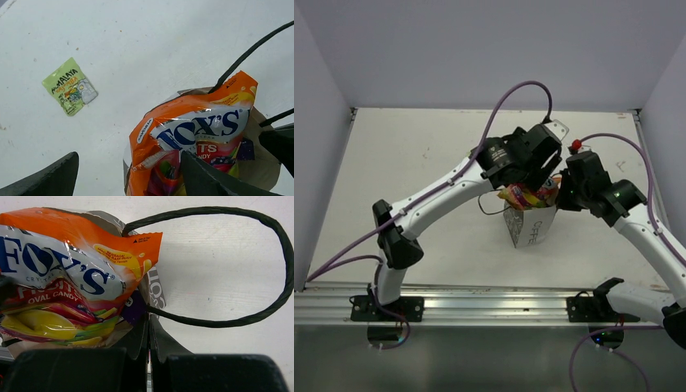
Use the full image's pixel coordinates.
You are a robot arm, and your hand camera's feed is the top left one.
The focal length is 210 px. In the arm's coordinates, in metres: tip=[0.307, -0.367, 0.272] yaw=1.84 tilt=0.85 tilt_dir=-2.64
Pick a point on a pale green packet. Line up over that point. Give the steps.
Pale green packet: at (71, 86)
Where the gripper would land: (134, 151)
Error right in the image ≈ -0.207 m
Error up in the image ≈ 0.087 m
Image right, in the arm's axes = (cos(yaw), sin(yaw)) = (cos(1.84), sin(1.84)) = (-0.266, 0.964)
Image up, in the arm's axes = (-sin(yaw), cos(yaw)) = (-0.964, -0.266)
Move = error right × image right + error up × image up = -0.207 × (-0.266, 0.964) + 0.087 × (-0.964, -0.266) = (-0.029, -0.223) m
Target = tip + move = (0.307, -0.367) + (-0.029, -0.223) = (0.278, -0.590) m
Distance to move = √((-0.029)² + (-0.223)²) = 0.225 m
Lined up already (within 0.02 m)? 0.225 ≥ 0.02, so no
